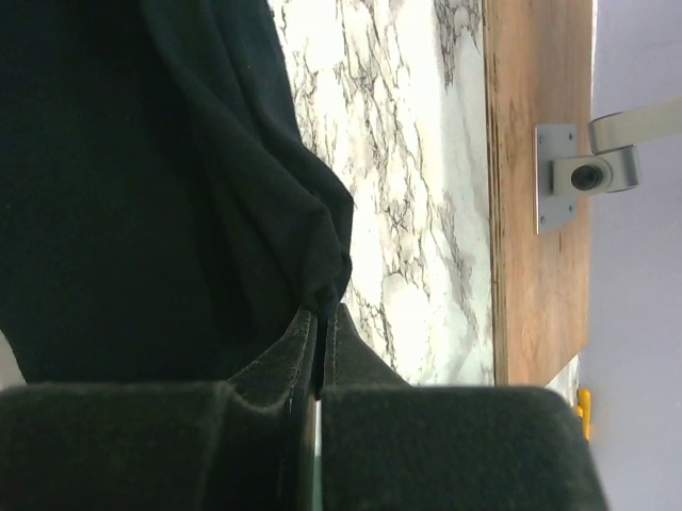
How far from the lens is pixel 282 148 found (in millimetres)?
176

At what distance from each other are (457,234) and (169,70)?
0.231 m

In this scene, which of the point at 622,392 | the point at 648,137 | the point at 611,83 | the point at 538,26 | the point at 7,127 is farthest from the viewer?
the point at 622,392

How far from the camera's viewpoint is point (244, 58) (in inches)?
6.59

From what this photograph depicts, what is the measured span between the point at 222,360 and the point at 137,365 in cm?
3.6

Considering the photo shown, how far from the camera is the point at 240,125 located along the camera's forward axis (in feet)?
0.556

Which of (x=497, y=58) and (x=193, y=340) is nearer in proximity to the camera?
(x=193, y=340)

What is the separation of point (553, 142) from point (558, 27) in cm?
11.1

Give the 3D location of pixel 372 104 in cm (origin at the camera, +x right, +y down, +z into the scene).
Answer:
(1.7, -9.1, 24.8)

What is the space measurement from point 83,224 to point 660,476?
68.4 centimetres

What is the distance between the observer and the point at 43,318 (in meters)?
0.141

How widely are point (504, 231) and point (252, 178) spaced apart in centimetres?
24.9

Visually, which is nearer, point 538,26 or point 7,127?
point 7,127

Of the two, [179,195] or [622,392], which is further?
[622,392]

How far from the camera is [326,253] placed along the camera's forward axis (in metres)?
0.171

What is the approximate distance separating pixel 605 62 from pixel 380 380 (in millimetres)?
588

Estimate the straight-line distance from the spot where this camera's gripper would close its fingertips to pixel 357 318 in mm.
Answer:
106

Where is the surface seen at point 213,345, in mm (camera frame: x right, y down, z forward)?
(-59, 40, 190)

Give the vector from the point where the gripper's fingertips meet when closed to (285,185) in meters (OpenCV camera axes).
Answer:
(-0.018, -0.049, 0.022)

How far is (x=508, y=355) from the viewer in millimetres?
375

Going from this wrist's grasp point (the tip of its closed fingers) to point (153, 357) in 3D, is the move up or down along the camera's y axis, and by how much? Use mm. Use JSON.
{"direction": "down", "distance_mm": 22}

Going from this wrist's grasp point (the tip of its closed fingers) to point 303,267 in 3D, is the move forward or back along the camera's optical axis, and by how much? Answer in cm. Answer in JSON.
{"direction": "forward", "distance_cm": 2.2}

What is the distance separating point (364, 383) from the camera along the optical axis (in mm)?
79

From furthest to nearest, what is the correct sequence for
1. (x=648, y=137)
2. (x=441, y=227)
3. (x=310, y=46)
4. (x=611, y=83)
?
(x=611, y=83) > (x=648, y=137) > (x=441, y=227) > (x=310, y=46)

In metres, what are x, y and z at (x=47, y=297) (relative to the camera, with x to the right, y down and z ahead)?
(-0.101, 0.014, 0.142)

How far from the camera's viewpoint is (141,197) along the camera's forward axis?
16.2 centimetres

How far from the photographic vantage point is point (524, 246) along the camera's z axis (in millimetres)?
380
